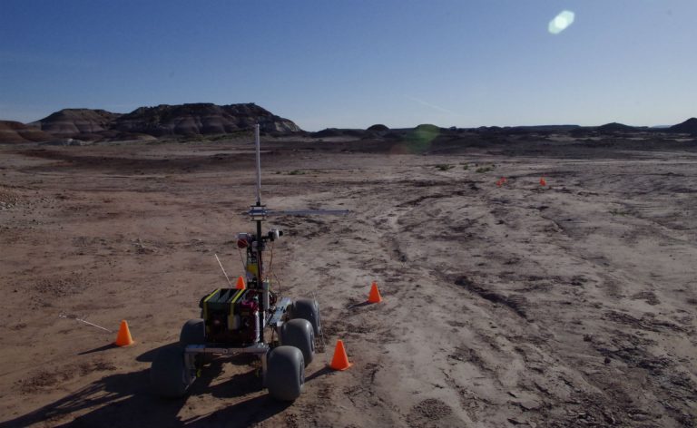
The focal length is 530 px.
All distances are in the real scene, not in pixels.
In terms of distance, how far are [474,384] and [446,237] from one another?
8159 mm

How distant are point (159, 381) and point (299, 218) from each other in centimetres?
1133

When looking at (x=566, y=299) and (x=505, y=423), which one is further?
(x=566, y=299)

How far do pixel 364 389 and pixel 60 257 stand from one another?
338 inches

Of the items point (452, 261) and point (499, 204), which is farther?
point (499, 204)

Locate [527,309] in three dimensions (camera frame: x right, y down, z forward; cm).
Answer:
(279, 149, 829)

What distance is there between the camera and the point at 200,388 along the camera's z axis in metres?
5.90

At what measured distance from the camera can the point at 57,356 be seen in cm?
675

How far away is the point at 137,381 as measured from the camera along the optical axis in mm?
6055

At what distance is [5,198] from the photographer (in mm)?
16625

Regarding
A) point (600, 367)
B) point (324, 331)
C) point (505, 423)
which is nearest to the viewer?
point (505, 423)

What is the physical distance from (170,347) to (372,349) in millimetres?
2628

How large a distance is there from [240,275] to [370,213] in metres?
7.68

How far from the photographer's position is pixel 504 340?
282 inches

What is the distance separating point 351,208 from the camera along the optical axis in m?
18.7

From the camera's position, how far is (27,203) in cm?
1667

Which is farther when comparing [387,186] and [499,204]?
[387,186]

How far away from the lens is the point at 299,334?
6.11 m

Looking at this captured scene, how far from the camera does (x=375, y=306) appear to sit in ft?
28.5

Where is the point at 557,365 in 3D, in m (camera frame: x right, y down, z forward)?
(2.50, 1.82, 6.36)

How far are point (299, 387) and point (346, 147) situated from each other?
5146 cm

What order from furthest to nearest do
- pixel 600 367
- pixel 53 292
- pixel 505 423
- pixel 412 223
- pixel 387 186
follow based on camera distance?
pixel 387 186 > pixel 412 223 > pixel 53 292 > pixel 600 367 > pixel 505 423

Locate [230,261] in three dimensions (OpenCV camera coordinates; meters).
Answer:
(-2.63, 1.07, 11.91)
